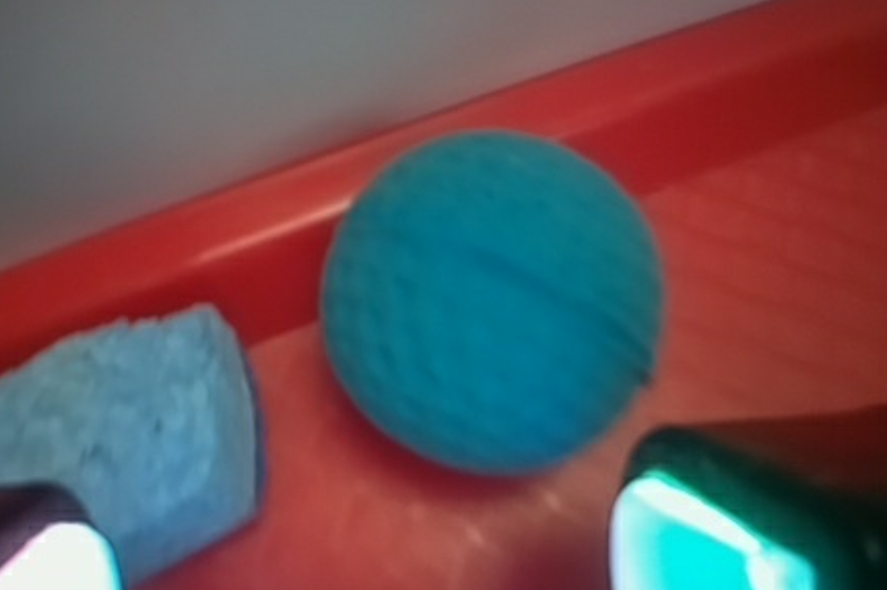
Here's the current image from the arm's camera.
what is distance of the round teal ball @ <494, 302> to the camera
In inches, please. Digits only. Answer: 2.8
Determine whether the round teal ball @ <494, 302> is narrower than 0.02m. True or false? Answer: False
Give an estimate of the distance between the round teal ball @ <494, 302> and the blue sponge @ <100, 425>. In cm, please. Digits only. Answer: 4.9
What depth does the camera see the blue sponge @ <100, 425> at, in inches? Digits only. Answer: 3.2
